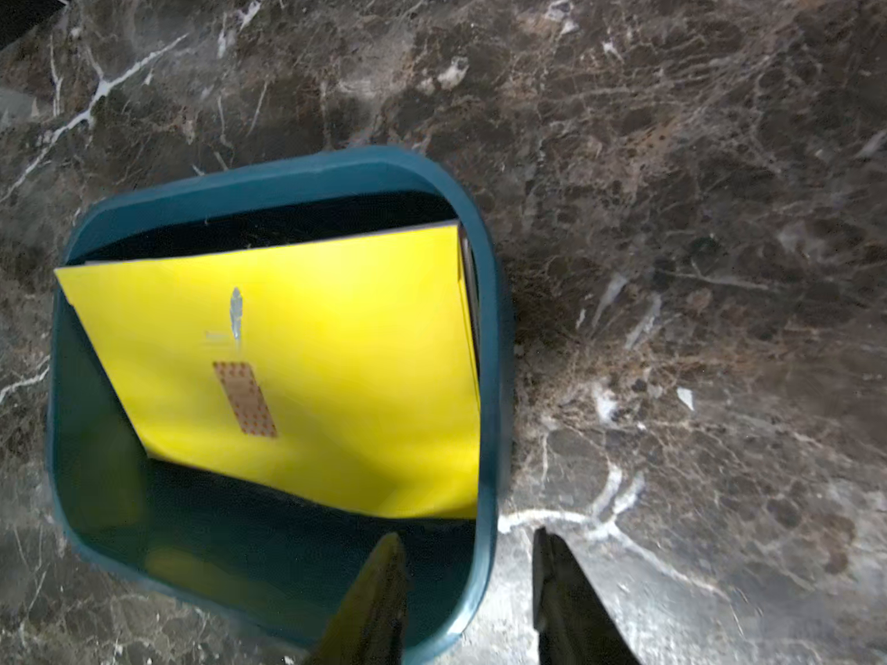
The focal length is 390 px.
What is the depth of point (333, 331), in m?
0.150
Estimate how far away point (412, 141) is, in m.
0.205
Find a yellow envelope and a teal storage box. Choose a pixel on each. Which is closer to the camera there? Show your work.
Yellow envelope: pixel (287, 361), depth ≈ 16.2 cm
Teal storage box: pixel (147, 535), depth ≈ 20.1 cm
Compare the depths: 16.2 < 20.1
Closer to the camera: yellow envelope
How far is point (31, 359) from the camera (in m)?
0.338
